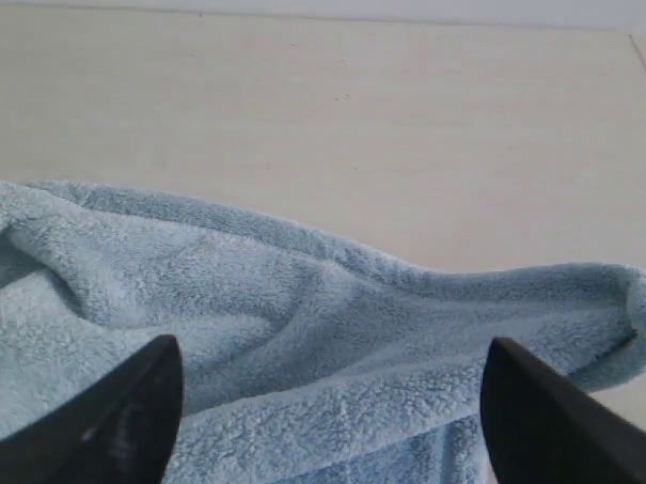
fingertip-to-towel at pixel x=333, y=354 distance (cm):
16.7
